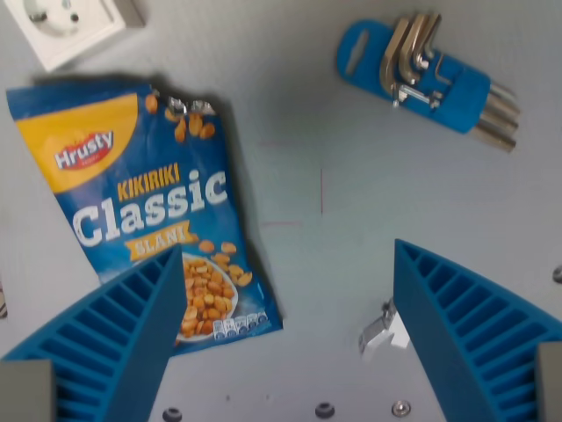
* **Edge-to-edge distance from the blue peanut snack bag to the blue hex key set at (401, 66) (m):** 0.092
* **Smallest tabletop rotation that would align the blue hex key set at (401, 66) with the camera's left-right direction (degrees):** 22
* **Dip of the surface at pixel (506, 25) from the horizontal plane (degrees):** 0
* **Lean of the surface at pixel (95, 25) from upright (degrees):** 73
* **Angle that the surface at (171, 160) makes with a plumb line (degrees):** 81
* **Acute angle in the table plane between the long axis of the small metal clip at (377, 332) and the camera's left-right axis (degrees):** 57
